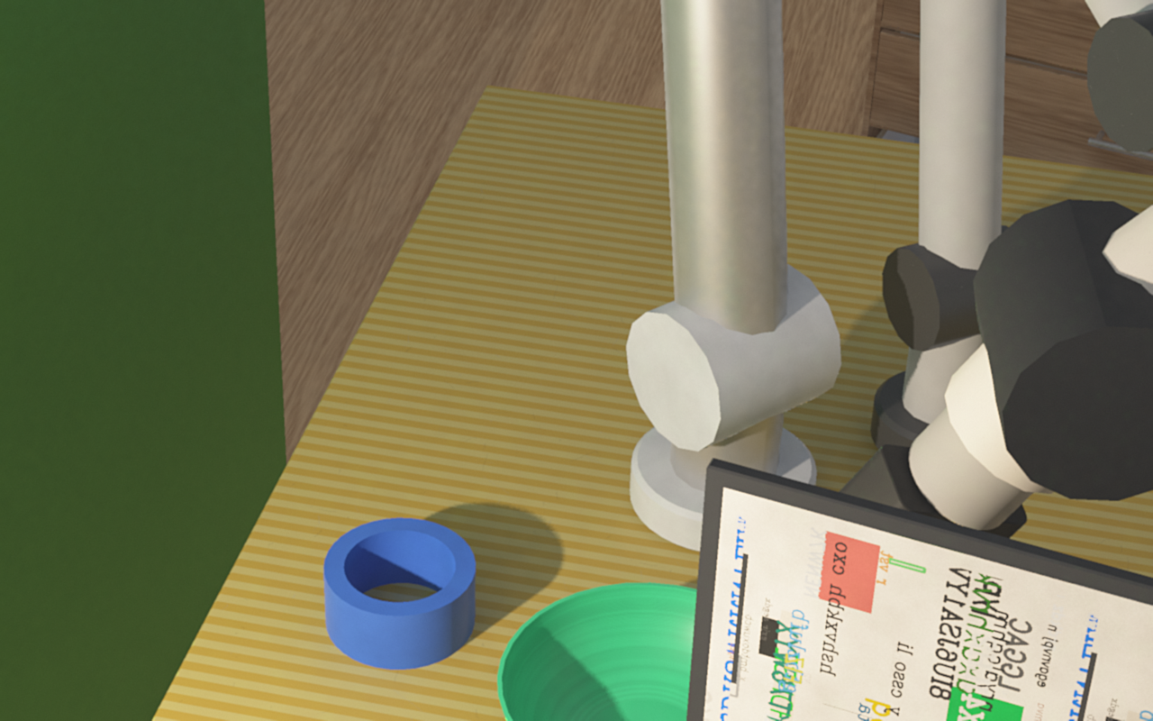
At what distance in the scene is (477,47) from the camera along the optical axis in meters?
3.85

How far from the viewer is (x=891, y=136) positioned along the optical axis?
3.45m

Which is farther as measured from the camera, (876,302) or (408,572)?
(876,302)

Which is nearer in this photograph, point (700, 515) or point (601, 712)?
point (601, 712)

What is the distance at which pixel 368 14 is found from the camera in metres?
3.93

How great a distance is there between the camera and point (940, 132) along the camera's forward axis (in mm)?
1689

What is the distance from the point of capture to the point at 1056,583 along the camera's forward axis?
102.6 centimetres

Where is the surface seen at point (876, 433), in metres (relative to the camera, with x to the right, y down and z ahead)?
(0.229, 0.056, 1.825)

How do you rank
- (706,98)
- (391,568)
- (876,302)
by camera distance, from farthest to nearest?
(876,302) > (391,568) > (706,98)

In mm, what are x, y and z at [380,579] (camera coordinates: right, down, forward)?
(-138, 153, 1681)

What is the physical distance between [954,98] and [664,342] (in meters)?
0.27

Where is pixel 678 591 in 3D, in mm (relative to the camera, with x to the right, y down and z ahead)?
(69, 155, 1606)

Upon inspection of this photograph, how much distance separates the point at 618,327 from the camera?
6.421 ft

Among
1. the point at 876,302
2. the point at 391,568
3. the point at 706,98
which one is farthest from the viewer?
the point at 876,302

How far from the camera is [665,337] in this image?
5.452 feet

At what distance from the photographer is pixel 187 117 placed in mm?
2133

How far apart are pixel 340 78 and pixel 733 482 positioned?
9.079 feet

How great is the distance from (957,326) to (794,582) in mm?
683

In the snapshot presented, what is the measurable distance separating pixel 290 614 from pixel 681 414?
1.002 ft

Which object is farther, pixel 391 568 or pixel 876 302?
pixel 876 302

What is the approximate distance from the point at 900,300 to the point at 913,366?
5.9 cm

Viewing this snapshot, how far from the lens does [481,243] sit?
2054mm

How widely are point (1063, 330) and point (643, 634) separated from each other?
1.793ft
